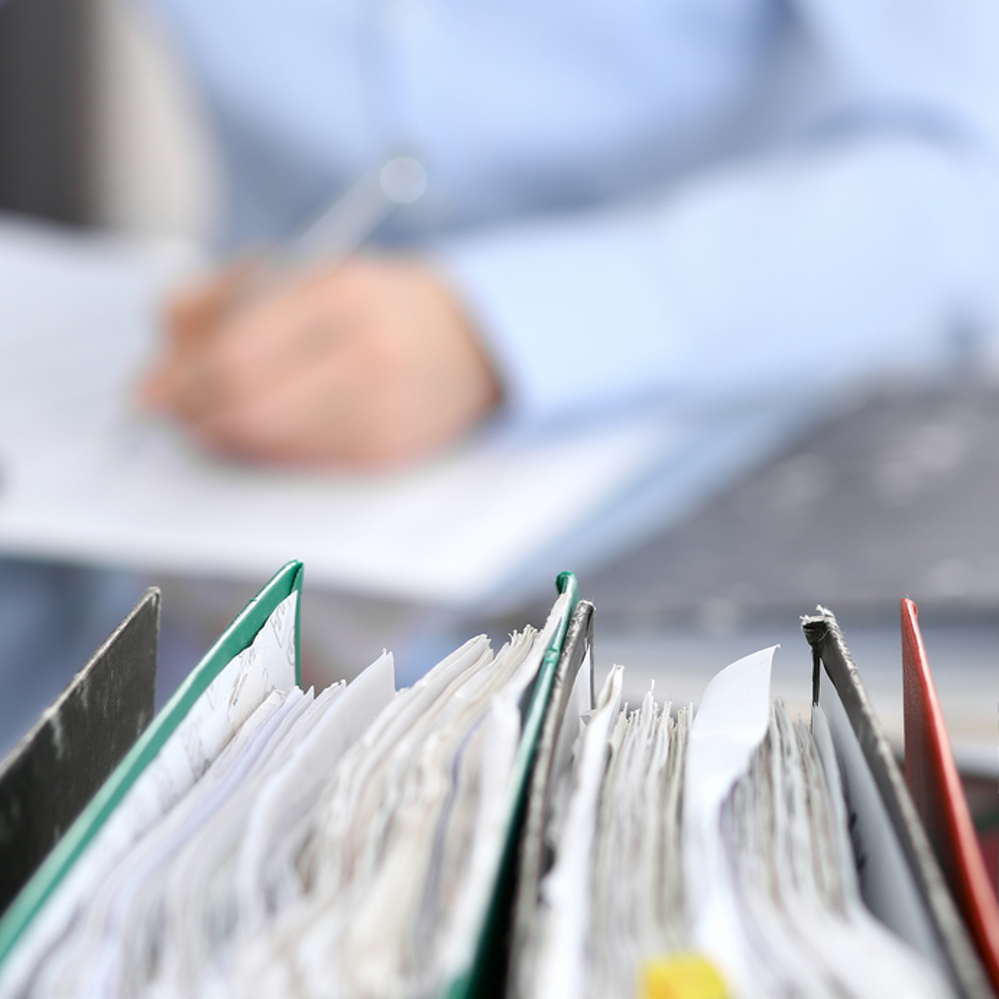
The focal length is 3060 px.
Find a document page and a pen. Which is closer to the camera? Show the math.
Document page: pixel (126, 473), depth ~ 82.9 cm
Pen: pixel (341, 224), depth ~ 99.4 cm
Depths: 82.9 < 99.4
Answer: document page
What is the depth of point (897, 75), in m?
0.961
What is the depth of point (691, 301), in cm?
91.2
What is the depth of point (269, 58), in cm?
107.7
